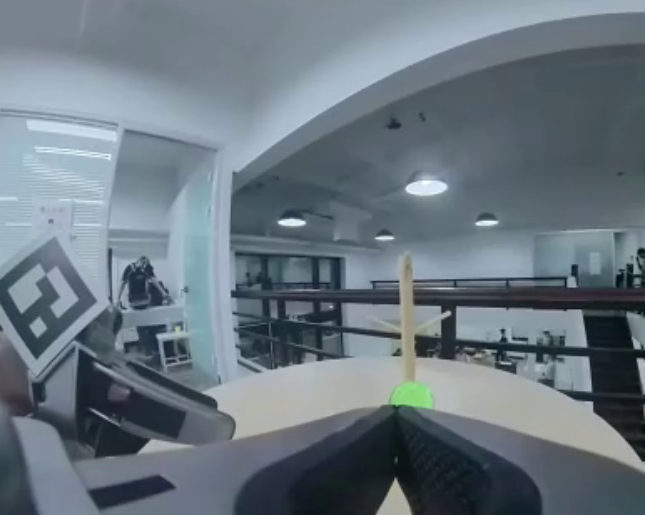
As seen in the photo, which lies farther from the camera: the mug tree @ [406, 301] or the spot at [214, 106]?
spot at [214, 106]
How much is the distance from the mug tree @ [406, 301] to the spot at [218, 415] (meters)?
0.30
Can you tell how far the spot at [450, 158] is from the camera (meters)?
4.02
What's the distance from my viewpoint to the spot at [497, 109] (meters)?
2.61
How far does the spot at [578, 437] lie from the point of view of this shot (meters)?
0.22
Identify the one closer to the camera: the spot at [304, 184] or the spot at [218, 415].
spot at [218, 415]
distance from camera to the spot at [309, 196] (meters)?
5.61
